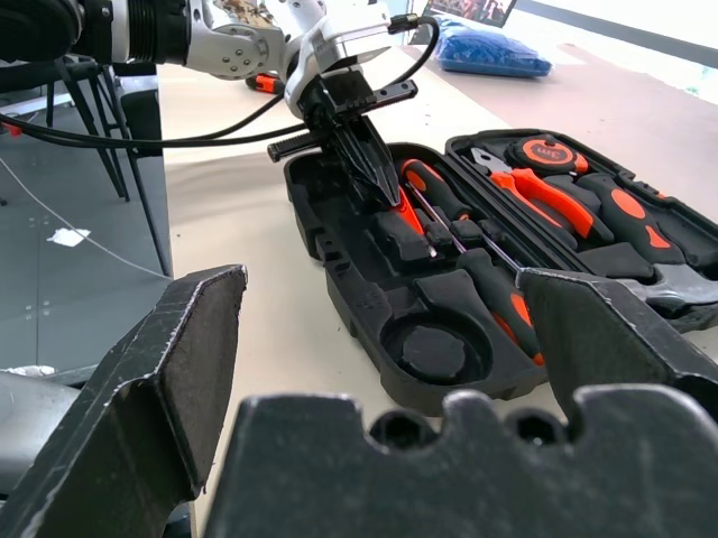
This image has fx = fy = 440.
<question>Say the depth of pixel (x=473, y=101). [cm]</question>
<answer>58.2 cm, roughly.</answer>
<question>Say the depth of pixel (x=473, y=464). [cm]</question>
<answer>4.4 cm, roughly.</answer>
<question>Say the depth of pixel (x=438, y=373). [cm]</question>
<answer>22.3 cm, roughly.</answer>
